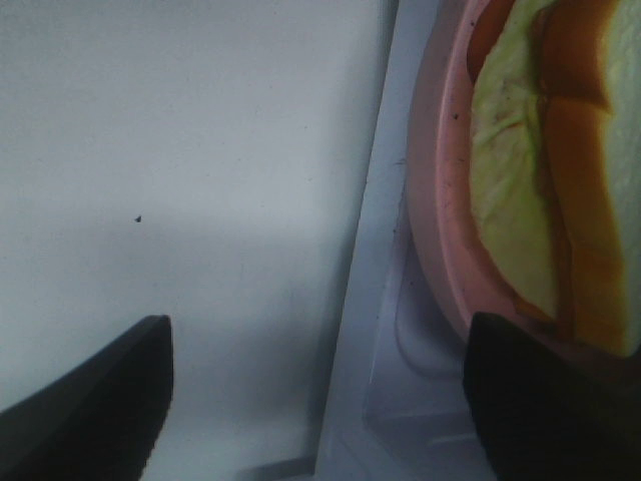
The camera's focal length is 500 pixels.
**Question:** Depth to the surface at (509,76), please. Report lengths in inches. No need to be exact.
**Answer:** 7 inches

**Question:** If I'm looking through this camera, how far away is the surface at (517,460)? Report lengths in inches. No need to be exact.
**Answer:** 4 inches

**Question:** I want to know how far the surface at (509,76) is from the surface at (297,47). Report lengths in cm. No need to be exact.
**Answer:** 9 centimeters

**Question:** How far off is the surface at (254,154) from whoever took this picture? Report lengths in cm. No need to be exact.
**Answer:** 22 centimeters

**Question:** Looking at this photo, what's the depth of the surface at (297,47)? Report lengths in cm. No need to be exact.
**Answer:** 22 centimeters

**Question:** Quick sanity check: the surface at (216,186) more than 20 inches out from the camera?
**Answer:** no

